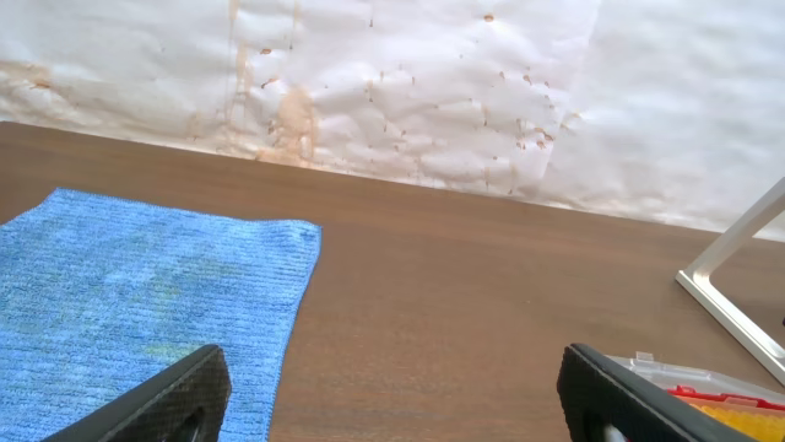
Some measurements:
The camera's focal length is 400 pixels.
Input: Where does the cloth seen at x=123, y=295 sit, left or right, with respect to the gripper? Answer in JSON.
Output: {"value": "left"}
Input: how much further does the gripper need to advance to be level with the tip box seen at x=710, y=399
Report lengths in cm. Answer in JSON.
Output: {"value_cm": 12.1}
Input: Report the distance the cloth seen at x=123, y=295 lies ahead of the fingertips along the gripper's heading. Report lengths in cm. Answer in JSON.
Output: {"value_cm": 18.1}
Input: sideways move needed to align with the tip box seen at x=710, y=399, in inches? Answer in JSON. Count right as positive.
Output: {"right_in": 8.1}
